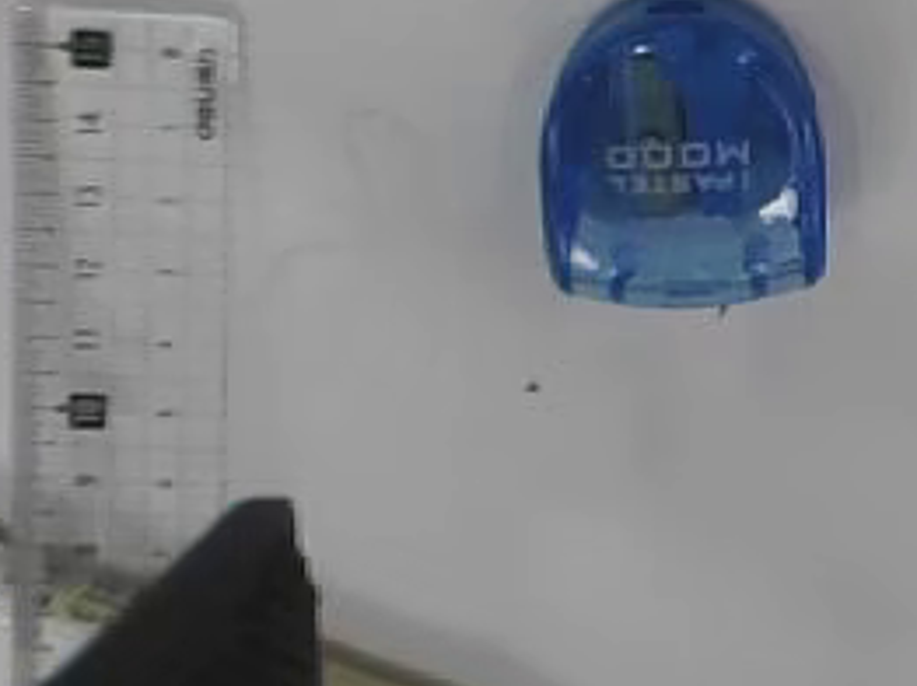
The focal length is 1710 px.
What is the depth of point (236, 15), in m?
0.23
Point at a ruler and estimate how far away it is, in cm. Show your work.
Pixel: (127, 82)
Endpoints: (122, 573), (128, 2)
Size in pixels = √((128 - 122)² + (573 - 2)²) = 571 px
Real size ≈ 8.3 cm
Depth = focal length × real size / size in pixels = 1710 × 8.3 / 571 = 24.9 cm
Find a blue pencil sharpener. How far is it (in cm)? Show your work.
Pixel: (680, 124)
Endpoints: (544, 147), (820, 147)
Size in pixels = 820 - 544 = 276 px
Real size ≈ 3.5 cm
Depth = focal length × real size / size in pixels = 1710 × 3.5 / 276 = 21.7 cm
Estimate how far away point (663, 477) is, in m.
0.25
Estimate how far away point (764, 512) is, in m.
0.25
